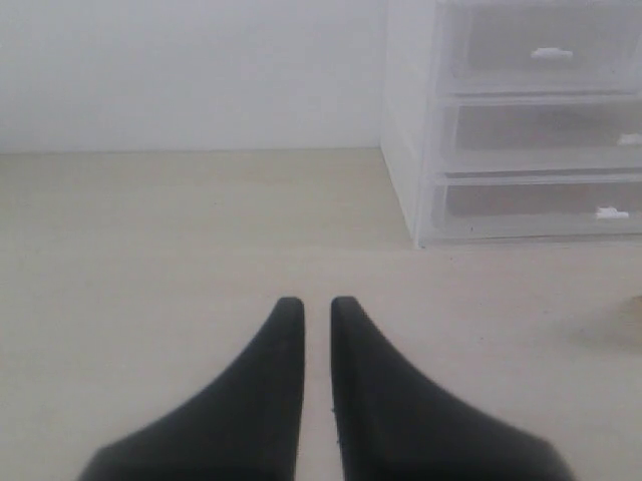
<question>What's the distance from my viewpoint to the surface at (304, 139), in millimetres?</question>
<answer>The surface at (304, 139) sits about 672 mm away.</answer>
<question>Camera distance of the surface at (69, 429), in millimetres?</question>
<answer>I'd estimate 308 mm.</answer>
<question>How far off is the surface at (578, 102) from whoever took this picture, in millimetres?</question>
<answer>The camera is 404 mm from the surface at (578, 102).</answer>
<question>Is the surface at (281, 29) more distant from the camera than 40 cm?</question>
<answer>yes</answer>
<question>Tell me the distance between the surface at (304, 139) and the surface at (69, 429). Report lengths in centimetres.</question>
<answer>Somewhere around 45.5 cm.</answer>
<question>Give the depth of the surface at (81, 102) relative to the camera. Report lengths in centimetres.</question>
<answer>Around 63.7 cm.</answer>
